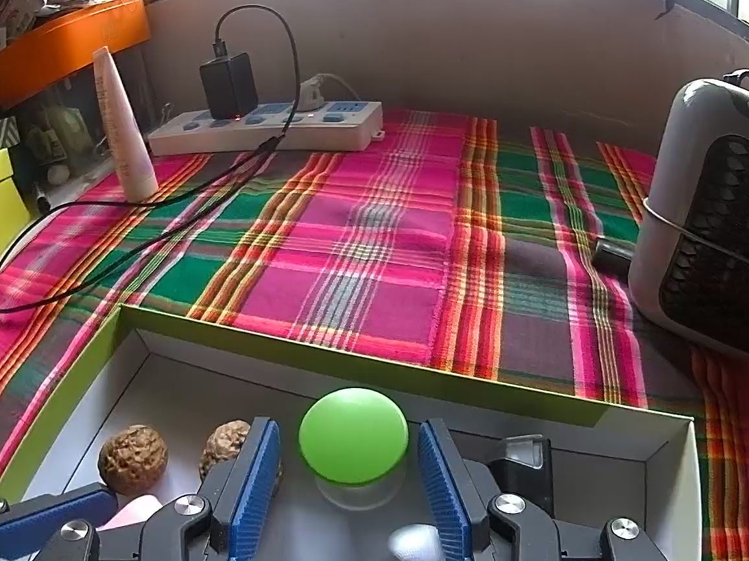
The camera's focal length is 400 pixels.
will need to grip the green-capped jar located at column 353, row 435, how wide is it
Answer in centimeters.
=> 3.1 cm
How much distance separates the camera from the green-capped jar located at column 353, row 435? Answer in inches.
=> 4.6 in
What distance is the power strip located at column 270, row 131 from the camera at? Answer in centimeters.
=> 32.7 cm
